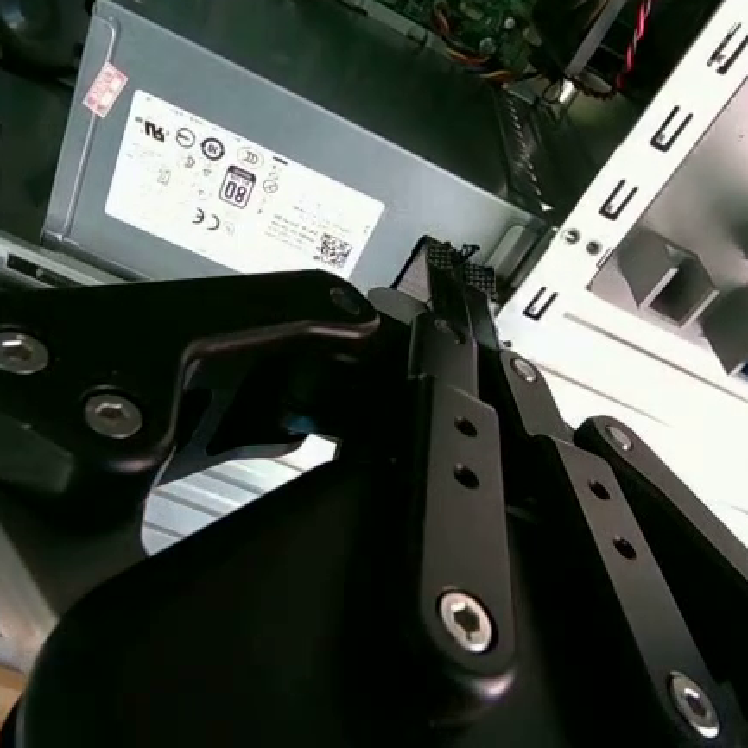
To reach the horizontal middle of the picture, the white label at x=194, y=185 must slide right.
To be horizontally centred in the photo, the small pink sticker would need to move right.
